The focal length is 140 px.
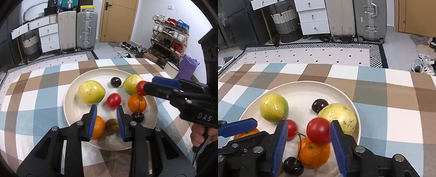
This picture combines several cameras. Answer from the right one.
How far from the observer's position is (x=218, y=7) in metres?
1.424

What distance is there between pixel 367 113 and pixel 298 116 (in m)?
0.115

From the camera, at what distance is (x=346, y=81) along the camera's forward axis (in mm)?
283

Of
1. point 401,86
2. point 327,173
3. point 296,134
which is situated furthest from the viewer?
point 401,86

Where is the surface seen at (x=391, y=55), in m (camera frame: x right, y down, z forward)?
(0.636, -0.320, 1.185)

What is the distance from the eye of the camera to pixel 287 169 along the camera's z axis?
13.5 centimetres

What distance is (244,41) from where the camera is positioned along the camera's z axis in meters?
1.782

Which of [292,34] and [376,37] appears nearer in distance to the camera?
[376,37]

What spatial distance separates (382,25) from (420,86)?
4.084ft

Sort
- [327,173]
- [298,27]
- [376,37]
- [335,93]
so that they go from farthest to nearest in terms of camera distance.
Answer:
[298,27] → [376,37] → [335,93] → [327,173]

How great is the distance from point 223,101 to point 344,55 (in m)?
1.119

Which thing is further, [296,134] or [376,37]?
[376,37]

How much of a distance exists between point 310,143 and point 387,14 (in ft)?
6.484

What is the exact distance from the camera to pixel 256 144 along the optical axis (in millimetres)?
132

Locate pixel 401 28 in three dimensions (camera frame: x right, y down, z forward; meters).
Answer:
(1.100, -0.848, 1.594)

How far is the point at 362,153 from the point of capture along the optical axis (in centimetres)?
7.7

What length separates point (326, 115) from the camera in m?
0.164

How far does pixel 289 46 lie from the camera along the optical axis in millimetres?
1584

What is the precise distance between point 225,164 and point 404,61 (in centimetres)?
133.5

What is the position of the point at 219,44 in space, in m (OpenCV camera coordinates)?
(-2.172, -0.939, 2.023)

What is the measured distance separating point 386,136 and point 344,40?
1.447 metres

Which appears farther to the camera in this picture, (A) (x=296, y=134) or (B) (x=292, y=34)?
(B) (x=292, y=34)

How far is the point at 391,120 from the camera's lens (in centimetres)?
19.9
